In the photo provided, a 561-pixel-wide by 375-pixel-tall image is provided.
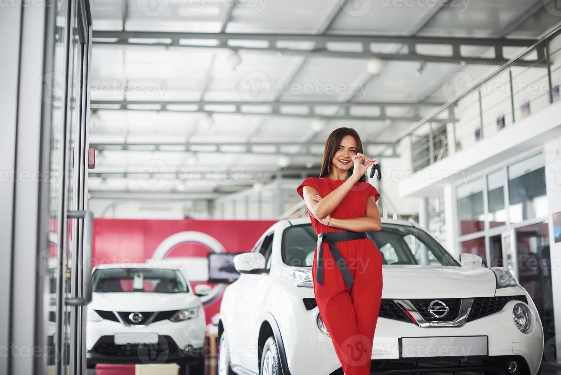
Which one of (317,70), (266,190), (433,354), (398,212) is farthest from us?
(266,190)

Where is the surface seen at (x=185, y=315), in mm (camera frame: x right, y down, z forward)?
(-1111, 1490, 6875)

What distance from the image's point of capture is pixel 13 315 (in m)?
1.91

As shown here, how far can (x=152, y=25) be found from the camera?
1080cm

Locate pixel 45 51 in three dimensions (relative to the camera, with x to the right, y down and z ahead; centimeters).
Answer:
(-80, -47, 202)

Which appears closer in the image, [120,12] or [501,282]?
[501,282]

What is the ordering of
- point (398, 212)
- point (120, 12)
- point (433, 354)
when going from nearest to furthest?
point (433, 354) < point (120, 12) < point (398, 212)

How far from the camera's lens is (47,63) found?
2.03 m

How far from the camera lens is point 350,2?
10.1 m

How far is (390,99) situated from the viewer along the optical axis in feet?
51.2

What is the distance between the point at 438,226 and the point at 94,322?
1113cm

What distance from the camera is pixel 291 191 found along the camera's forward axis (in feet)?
79.8

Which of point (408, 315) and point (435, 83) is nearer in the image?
point (408, 315)

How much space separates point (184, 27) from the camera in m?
11.0

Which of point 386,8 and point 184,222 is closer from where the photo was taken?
point 386,8

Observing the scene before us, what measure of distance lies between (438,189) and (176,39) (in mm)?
6694

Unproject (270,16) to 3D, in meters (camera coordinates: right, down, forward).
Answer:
(-0.18, -3.06, 10.55)

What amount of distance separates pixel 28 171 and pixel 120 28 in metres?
9.51

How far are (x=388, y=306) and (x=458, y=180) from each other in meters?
9.58

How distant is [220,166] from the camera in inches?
905

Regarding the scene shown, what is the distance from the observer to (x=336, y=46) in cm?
1175

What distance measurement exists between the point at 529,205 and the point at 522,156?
0.83 m

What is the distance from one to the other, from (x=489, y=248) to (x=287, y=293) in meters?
8.73
